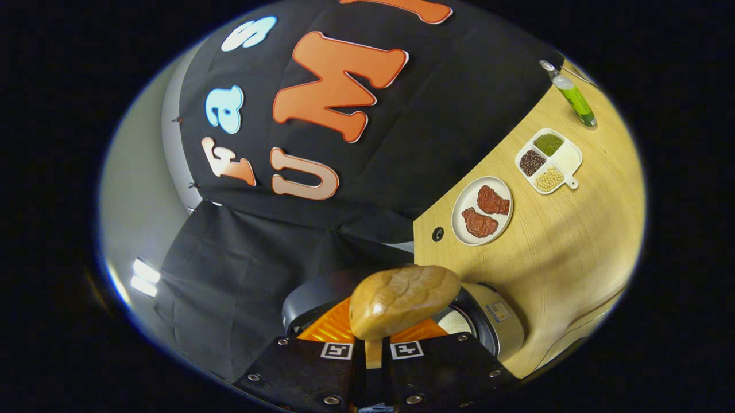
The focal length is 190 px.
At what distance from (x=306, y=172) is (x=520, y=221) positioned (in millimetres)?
733

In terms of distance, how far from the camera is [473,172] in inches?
21.95

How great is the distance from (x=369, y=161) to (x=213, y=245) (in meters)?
1.03

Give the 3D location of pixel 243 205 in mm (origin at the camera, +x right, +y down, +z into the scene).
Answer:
(-745, -34, 912)

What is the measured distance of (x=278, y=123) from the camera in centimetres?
49.1

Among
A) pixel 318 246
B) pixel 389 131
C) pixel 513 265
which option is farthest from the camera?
pixel 318 246

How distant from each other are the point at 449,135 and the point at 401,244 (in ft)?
2.90

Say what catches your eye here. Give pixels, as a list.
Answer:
- green bottle [574, 100]
- table [574, 247]

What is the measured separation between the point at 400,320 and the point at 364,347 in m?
0.03

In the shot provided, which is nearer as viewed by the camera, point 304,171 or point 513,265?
point 513,265

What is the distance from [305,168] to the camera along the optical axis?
0.67 metres

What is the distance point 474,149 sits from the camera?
509mm

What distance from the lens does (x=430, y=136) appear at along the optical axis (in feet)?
1.64

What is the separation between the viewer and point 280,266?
0.83 meters

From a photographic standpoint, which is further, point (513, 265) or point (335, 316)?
point (513, 265)

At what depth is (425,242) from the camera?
709 mm

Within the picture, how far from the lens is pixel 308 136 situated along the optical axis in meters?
0.54

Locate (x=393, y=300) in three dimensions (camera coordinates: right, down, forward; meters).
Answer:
(0.011, 0.045, 0.072)
